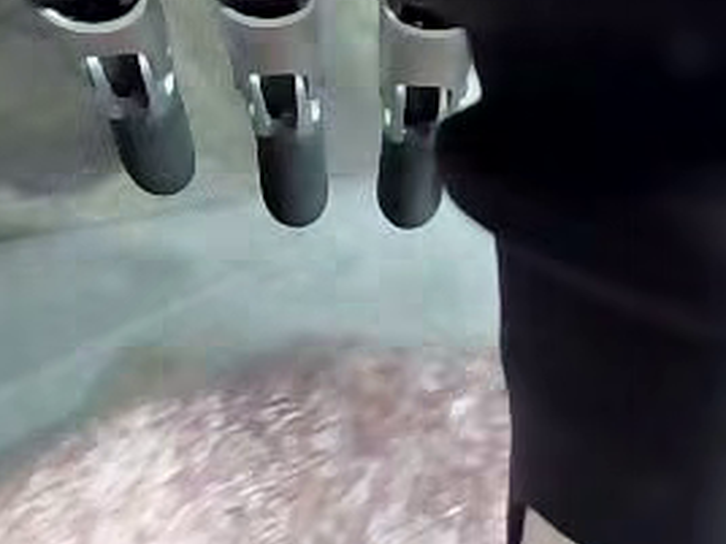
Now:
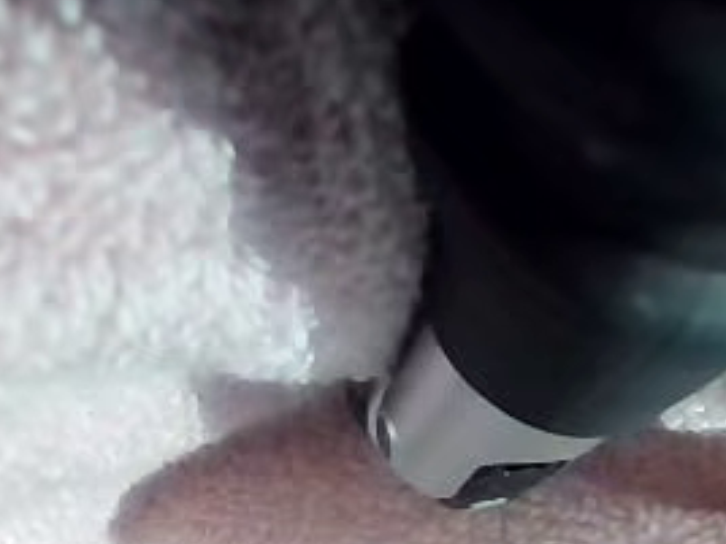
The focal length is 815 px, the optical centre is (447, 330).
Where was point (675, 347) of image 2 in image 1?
moved
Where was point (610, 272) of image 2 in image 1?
moved
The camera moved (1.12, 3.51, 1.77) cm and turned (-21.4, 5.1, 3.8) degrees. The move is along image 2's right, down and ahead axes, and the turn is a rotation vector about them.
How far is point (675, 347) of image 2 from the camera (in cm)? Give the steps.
In image 1: it moved, so can't triangulate
Depth by eye ~ 7.4 cm
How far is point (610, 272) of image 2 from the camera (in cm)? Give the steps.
In image 1: it moved, so can't triangulate
Depth by eye ~ 7.2 cm
